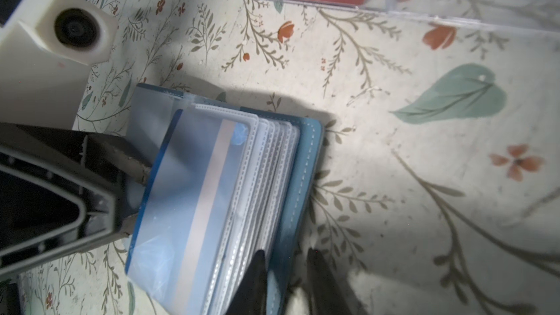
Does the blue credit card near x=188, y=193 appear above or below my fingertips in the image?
The blue credit card near x=188, y=193 appears above the fingertips in the image.
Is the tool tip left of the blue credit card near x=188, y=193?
No.
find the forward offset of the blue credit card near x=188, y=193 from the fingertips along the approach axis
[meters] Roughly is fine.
0.02 meters from the fingertips.
